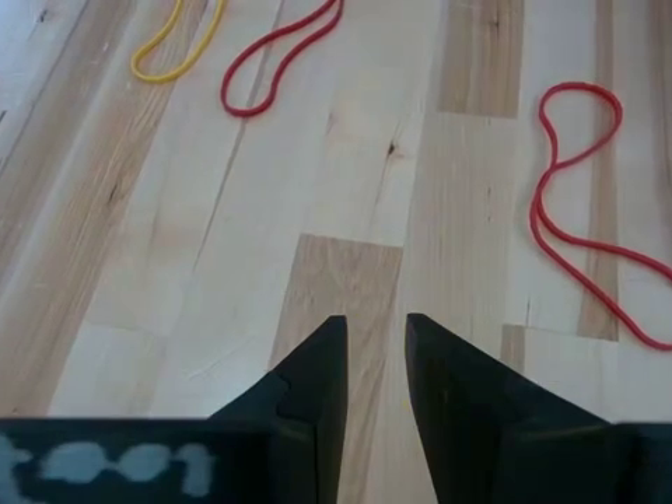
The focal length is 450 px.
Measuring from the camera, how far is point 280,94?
0.235 metres

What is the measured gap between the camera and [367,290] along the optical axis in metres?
0.191

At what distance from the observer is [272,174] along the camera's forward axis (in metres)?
0.217

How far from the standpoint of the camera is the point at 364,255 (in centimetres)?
19.7

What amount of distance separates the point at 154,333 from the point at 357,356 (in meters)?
0.087

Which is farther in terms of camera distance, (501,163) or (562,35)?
(562,35)

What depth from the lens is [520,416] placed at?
6.0 cm

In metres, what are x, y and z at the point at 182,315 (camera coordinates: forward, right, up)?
(0.195, -0.066, -0.027)

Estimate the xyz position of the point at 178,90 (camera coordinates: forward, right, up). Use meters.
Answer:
(0.243, -0.084, 0.086)

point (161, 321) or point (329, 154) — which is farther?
point (329, 154)

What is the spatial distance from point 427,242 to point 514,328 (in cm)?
4.9

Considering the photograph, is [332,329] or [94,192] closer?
[332,329]

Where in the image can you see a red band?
[550, 230]

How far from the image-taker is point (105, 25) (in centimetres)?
26.8

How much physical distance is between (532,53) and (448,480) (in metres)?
0.221

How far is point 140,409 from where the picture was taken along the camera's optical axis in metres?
0.183

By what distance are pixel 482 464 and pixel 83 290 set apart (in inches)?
7.73

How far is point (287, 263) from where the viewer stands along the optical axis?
0.654ft
